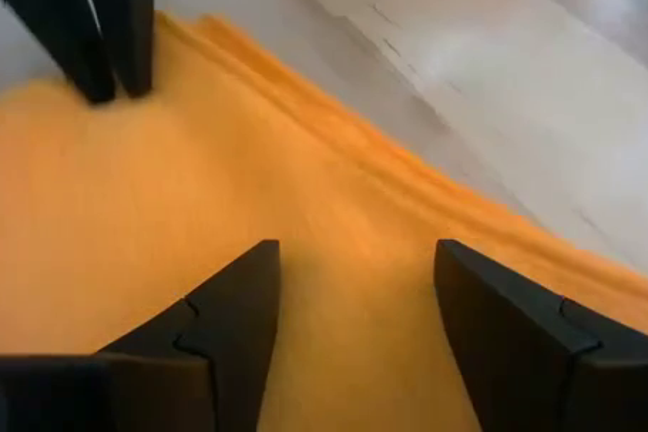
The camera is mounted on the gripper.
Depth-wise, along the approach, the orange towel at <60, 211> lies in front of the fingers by 12 millimeters.
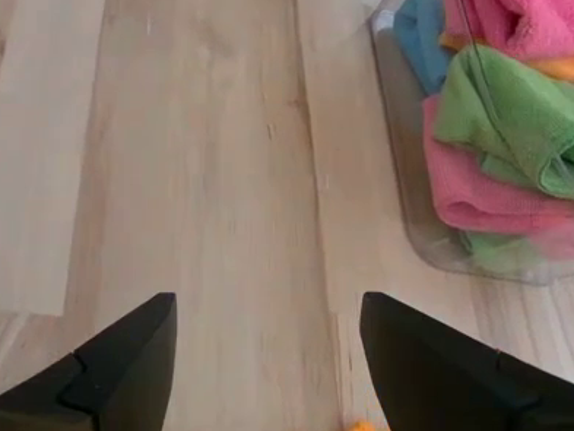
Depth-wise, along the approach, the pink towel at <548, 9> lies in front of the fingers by 216 millimeters.
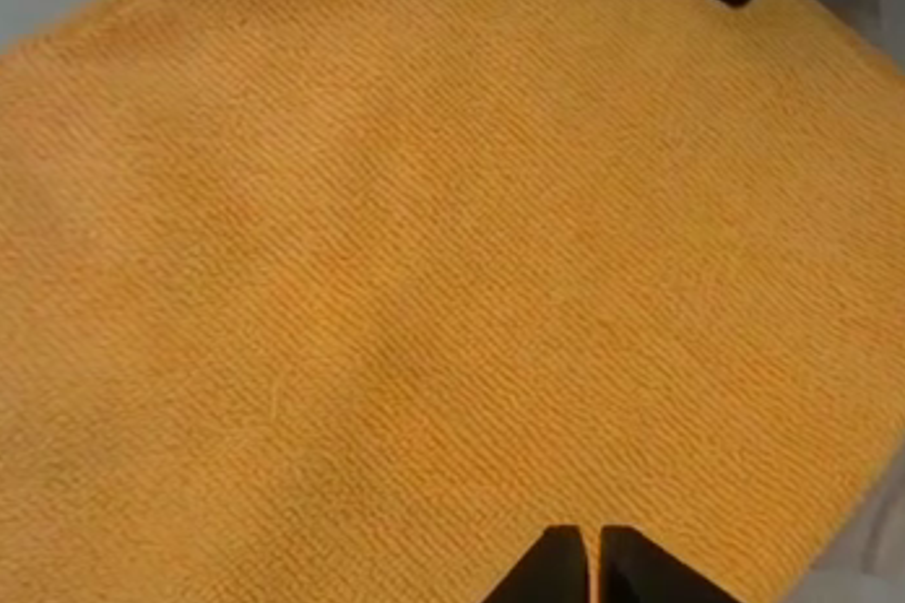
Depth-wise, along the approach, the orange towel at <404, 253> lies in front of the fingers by 83 millimeters.
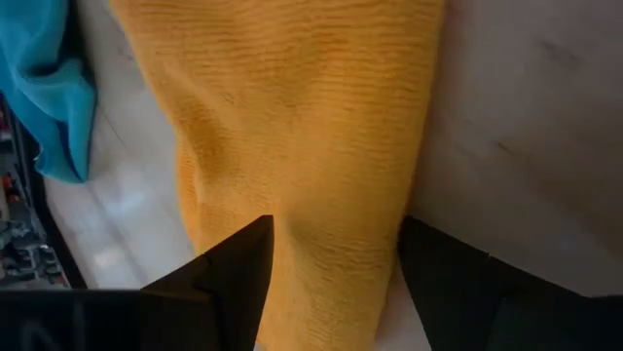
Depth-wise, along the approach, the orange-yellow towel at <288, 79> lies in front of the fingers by 15 millimeters.
